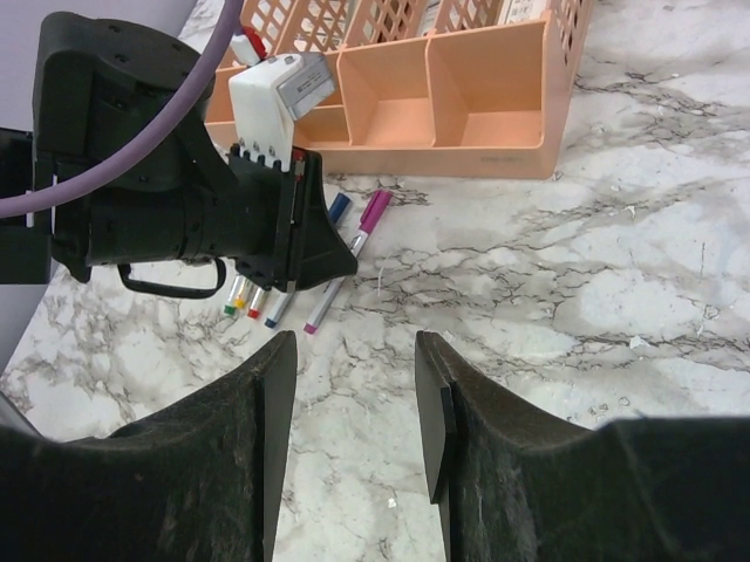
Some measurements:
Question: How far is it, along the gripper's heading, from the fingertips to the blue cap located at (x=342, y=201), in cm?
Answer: 24.6 centimetres.

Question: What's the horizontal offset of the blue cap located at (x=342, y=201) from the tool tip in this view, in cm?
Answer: Left 2.1 centimetres.

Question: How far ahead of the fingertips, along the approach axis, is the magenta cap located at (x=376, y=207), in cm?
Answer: 22.5 centimetres.

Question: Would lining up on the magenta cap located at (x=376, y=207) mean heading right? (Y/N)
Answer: Y.

